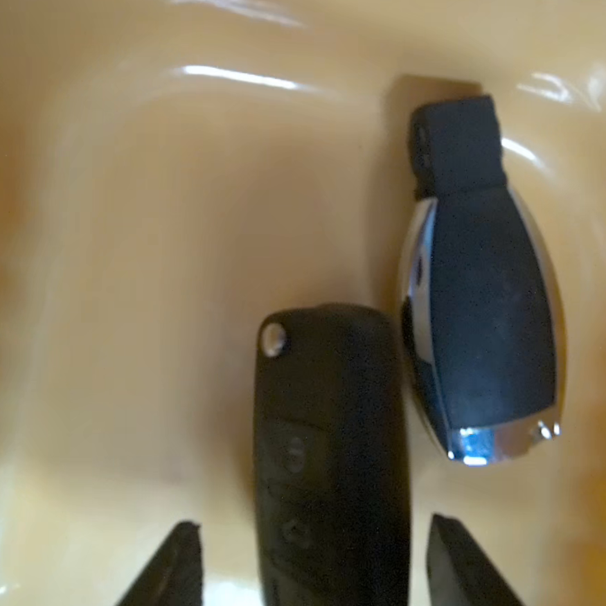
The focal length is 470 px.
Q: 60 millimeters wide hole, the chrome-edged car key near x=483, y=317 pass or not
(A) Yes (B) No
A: A
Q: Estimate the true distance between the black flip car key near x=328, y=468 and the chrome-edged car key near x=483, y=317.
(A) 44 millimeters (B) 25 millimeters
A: A
